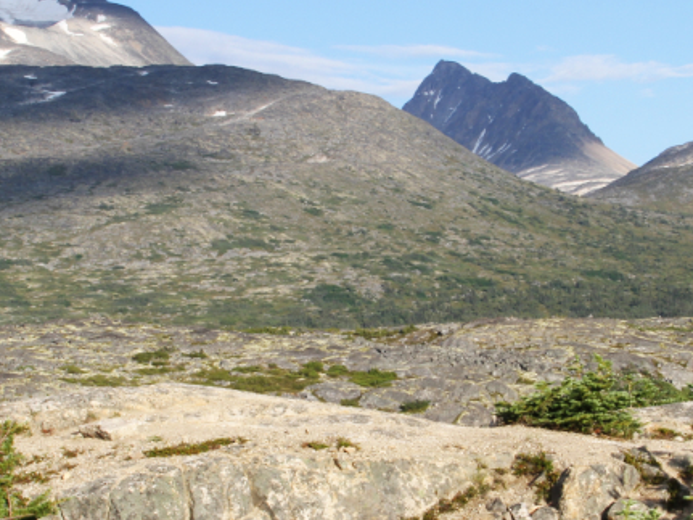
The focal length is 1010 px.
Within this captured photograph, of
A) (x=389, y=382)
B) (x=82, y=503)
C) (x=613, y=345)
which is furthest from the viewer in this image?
(x=613, y=345)

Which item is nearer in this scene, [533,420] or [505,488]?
[505,488]

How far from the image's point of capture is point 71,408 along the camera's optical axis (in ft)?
93.1

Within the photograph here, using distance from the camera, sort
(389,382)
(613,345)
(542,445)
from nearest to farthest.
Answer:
1. (542,445)
2. (389,382)
3. (613,345)

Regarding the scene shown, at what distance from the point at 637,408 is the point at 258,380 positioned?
1372 inches

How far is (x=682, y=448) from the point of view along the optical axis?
25.6 meters

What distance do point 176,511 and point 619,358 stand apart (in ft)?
178

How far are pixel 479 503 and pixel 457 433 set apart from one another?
11.2 ft

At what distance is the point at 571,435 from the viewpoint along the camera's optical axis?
27.3m

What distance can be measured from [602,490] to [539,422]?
18.6 ft

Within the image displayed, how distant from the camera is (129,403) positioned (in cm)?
2949

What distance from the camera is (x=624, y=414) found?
94.4 ft

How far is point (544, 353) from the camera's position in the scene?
239 feet

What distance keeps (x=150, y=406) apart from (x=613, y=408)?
13339mm

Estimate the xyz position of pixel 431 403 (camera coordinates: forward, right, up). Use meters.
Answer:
(55.05, 4.65, -7.89)

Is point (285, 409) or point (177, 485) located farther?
point (285, 409)

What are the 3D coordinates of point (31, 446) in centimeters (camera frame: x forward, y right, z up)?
(2530, -800, -475)

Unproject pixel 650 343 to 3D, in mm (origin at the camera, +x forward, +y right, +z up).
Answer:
(79191, 23698, -6635)

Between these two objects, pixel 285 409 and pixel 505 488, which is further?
pixel 285 409

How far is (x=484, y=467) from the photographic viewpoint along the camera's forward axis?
24.5 m

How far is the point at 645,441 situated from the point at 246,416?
10.9m

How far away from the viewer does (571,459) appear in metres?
24.5

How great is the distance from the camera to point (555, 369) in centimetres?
6407
